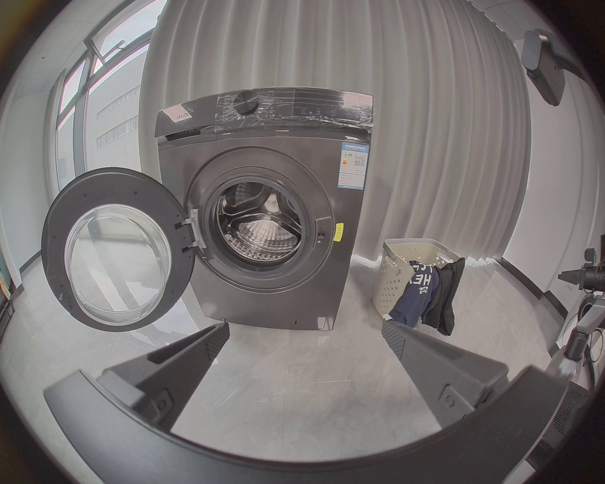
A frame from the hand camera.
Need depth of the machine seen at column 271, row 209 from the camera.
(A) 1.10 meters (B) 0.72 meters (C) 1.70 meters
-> (B)
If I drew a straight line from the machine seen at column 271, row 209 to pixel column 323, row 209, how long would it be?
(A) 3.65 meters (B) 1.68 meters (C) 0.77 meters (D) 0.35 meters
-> (D)
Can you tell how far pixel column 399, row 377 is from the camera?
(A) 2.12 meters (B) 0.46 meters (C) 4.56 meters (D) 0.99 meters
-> (B)
